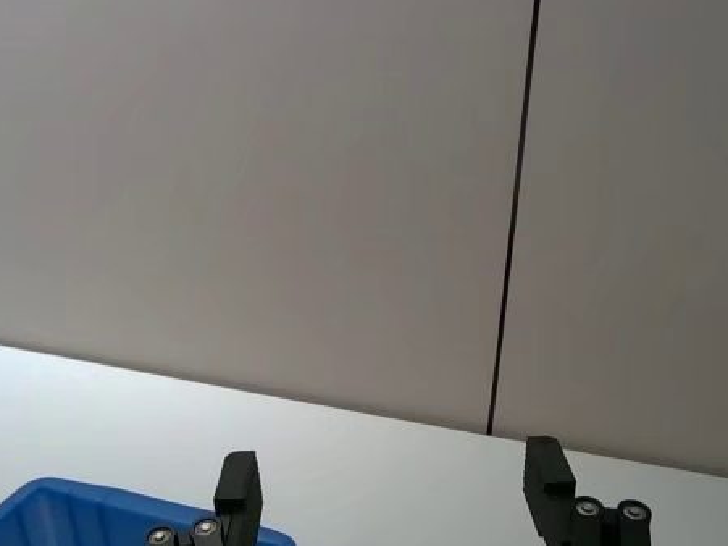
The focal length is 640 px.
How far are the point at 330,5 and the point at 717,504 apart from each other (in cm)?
47.3

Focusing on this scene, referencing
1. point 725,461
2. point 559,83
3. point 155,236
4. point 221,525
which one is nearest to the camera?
point 221,525

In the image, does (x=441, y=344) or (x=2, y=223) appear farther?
(x=2, y=223)

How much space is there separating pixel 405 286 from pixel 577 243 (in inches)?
5.60

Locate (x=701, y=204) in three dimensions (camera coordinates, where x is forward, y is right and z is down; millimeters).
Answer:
(444, 237, -48)

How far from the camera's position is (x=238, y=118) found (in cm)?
52.6

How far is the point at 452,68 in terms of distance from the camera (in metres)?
0.466

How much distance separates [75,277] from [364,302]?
0.296m

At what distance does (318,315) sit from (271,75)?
207mm

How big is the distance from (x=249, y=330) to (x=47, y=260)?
218 millimetres

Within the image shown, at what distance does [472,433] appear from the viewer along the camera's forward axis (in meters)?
0.552

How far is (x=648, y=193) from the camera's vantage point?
453mm

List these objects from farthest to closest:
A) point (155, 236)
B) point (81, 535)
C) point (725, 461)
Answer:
point (155, 236)
point (725, 461)
point (81, 535)

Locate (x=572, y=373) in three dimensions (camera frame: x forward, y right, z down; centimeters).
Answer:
(52.0, 17.2, 8.4)

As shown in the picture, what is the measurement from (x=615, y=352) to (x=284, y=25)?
36.3cm

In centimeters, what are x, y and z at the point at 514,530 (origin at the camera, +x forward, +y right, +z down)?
(44.5, 10.8, 18.5)

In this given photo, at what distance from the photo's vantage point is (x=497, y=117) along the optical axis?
18.43 inches

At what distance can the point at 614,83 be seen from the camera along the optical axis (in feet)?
1.431

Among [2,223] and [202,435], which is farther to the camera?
[2,223]

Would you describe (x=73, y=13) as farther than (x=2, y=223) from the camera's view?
No

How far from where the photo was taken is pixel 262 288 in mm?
578

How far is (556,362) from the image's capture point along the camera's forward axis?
20.51 inches

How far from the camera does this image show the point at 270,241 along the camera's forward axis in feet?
1.831
